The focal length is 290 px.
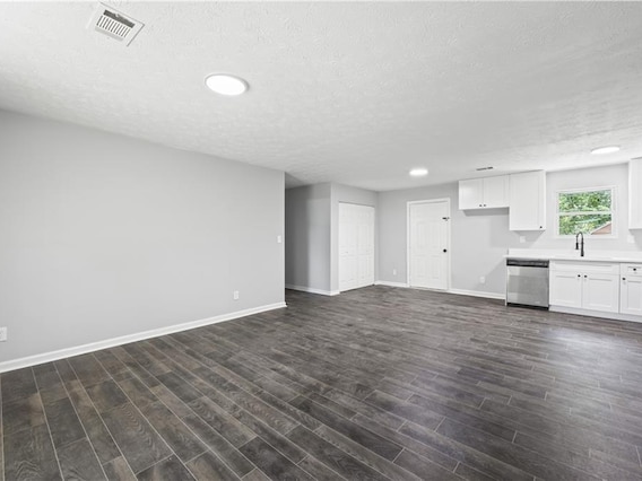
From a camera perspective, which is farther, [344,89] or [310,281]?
[310,281]

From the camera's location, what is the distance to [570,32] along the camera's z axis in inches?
62.9

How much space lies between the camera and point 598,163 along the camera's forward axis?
450 centimetres

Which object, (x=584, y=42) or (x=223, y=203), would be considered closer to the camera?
(x=584, y=42)

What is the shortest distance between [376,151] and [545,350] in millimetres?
3087

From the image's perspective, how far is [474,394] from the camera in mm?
2273

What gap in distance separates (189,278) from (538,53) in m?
4.25

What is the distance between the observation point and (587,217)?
4.88 meters

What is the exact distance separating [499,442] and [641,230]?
490 cm

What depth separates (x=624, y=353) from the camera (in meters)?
2.98

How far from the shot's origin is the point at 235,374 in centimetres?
269

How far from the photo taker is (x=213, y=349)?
3296 millimetres

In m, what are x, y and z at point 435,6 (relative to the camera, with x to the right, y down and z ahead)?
(0.58, -1.18, 1.44)

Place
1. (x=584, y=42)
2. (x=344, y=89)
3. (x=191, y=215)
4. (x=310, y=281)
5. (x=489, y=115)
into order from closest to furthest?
(x=584, y=42) < (x=344, y=89) < (x=489, y=115) < (x=191, y=215) < (x=310, y=281)

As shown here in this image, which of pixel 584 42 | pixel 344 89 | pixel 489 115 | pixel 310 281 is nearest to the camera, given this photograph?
pixel 584 42

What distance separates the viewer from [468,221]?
6.18 m

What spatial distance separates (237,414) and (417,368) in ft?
5.37

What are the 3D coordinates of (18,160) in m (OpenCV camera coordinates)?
(-2.88, -0.76, 2.88)

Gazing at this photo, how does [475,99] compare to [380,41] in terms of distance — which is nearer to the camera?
[380,41]

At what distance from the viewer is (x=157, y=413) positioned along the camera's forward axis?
2108mm

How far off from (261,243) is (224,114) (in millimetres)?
2479

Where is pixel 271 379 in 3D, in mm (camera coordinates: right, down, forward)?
(-428, 1223, 2568)

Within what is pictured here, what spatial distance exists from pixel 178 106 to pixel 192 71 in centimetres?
68
